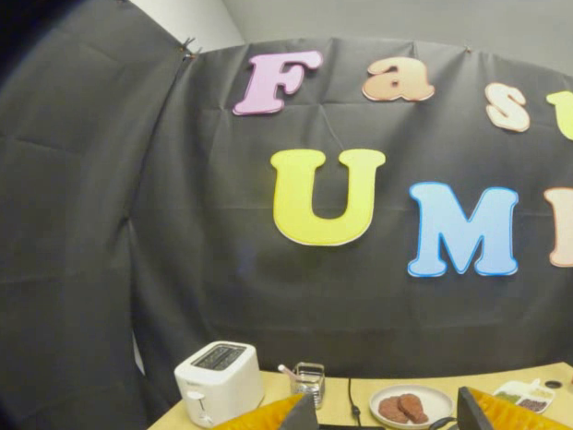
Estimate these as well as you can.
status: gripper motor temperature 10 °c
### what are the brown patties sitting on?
a round, light-colored plate

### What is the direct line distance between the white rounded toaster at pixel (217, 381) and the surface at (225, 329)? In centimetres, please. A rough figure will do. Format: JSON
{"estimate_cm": 44}

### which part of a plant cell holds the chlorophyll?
the chloroplasts

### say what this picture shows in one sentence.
it shows a table with kitchen items and food in front of a black backdrop decorated with colorful letters, seen from a gripper's camera.

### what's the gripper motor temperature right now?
the gripper motor is at 10 °c.

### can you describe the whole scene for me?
a light wooden table stands in front of a black cloth backdrop with big colorful letters on it. on the table there's a white appliance, a small clear container, a plate of brown patties and a light tray with sections. parts of an orange and dark gripper poke in at the bottom edge.

